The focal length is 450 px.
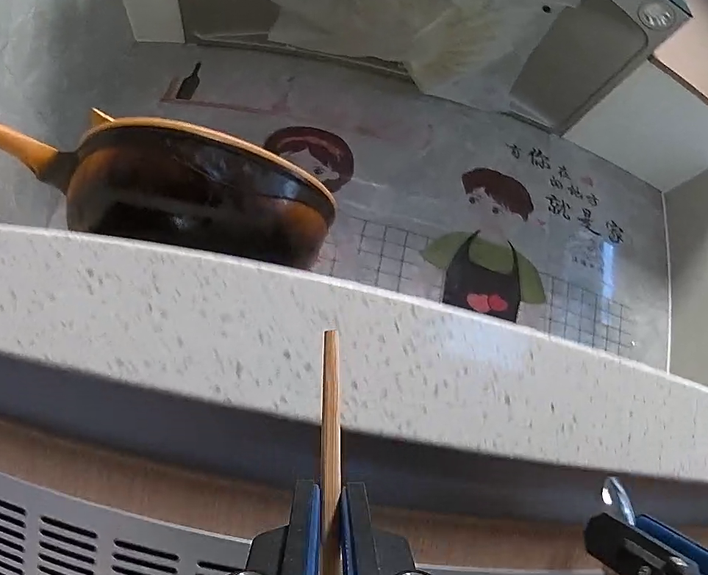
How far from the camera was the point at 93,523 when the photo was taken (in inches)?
5.79

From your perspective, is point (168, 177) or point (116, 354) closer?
point (116, 354)

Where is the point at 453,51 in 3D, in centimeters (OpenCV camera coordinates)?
(19.1, -46.2, 77.2)

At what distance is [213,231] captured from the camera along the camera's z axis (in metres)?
0.39

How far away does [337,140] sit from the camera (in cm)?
86.9

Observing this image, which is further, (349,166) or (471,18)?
(349,166)

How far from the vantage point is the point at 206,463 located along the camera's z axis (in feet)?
0.54

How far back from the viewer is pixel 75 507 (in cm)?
14.7

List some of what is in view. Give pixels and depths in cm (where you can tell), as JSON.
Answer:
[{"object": "orange-handled dark pan", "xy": [193, 187], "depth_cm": 36.9}, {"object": "thin bamboo chopstick", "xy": [329, 435]}, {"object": "speckled white counter", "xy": [251, 326], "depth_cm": 15.9}]

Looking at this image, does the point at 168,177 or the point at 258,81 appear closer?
the point at 168,177

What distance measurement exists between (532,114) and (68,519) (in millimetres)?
1089

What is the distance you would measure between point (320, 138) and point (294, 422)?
2.591 ft

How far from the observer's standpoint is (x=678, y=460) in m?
0.18

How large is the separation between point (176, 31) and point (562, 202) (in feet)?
3.05

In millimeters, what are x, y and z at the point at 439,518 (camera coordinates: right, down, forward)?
(39, 99, 175)

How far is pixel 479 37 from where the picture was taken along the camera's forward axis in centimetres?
74.2

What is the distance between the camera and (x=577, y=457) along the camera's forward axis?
17.0cm

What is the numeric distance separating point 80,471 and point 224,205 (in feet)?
0.90
